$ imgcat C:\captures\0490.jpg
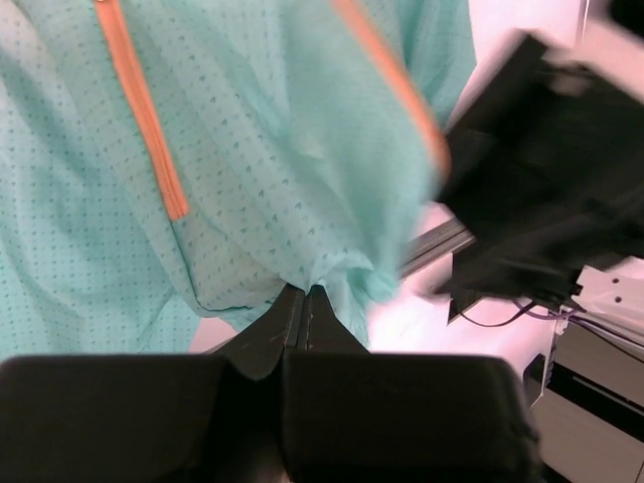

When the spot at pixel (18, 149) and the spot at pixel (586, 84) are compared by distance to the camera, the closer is the spot at pixel (586, 84).
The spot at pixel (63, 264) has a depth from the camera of 24.7 cm.
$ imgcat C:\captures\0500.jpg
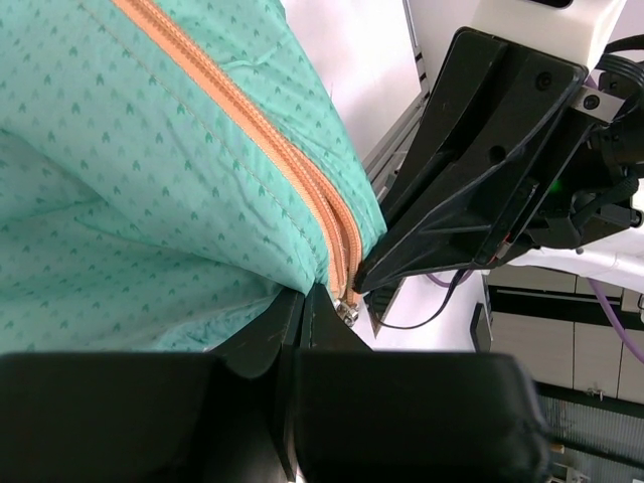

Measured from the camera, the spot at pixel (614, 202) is 27.8 cm away.
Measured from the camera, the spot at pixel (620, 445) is 317.5 cm away.
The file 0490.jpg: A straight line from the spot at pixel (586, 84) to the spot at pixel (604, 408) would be 353.6 cm long.
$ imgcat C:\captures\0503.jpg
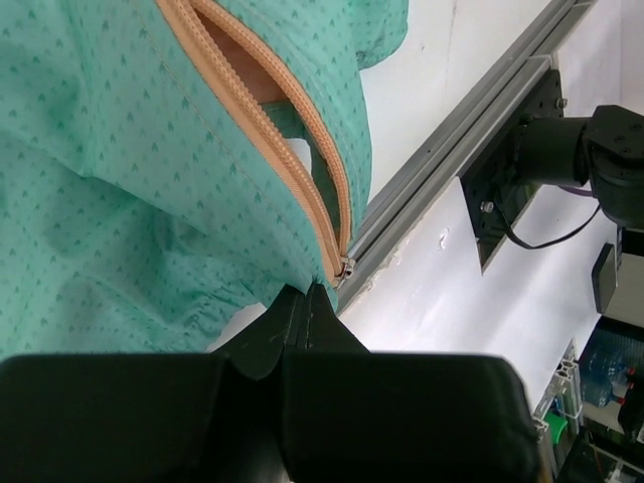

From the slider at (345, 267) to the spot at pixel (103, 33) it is 10.5 cm.
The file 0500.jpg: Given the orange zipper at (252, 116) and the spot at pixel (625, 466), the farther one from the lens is the spot at pixel (625, 466).
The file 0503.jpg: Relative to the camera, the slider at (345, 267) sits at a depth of 14.8 cm.
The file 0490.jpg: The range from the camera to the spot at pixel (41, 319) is 25.6 cm.
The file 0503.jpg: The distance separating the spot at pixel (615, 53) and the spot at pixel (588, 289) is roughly 38.7 cm.
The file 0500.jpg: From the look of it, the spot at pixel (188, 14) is 13.0 cm from the camera.
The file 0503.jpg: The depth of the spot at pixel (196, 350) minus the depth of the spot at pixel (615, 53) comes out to -32.3 cm.
